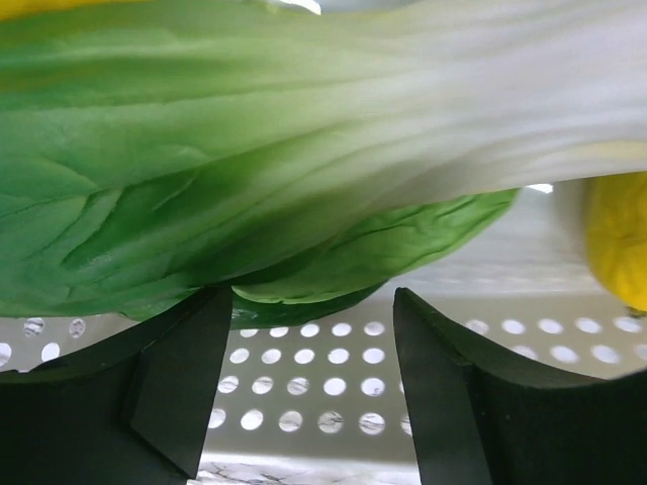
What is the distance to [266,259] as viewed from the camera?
12.5 cm

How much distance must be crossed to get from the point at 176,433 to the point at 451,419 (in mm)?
64

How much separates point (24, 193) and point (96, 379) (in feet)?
0.236

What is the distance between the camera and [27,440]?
5.3cm

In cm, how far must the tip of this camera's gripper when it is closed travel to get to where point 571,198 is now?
11.5

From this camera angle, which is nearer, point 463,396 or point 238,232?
point 463,396

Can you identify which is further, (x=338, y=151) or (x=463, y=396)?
(x=338, y=151)

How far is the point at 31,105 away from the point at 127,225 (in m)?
0.036

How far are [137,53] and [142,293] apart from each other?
0.230ft

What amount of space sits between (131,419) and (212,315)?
0.051 metres

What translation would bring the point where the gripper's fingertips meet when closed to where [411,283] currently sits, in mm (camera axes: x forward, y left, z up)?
(43, -48, 1)

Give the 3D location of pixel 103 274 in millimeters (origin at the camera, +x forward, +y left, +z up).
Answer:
(118, 67, -8)

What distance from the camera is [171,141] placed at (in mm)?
100

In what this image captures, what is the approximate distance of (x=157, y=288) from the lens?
125 millimetres

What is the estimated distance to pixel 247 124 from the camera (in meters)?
0.099

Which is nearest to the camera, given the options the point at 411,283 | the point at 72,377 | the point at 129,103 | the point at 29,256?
the point at 72,377

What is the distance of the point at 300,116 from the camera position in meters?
0.100

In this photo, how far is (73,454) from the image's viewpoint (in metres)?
0.060

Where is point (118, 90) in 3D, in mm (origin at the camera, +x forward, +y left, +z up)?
(94, 50, 38)

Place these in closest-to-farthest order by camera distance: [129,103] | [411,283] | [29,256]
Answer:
[129,103]
[29,256]
[411,283]

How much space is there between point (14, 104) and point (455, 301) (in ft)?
0.600

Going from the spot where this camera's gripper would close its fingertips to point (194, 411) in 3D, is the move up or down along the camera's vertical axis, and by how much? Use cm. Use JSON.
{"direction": "down", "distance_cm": 2.6}

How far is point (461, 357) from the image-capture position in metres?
0.081

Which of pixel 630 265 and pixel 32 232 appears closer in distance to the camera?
pixel 32 232

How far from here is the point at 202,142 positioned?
0.330 ft

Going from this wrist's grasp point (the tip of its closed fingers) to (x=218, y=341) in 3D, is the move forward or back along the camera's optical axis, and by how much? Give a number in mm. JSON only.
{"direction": "back", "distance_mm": 20}

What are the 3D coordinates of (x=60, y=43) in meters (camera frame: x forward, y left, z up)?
(0.090, 0.061, 0.047)
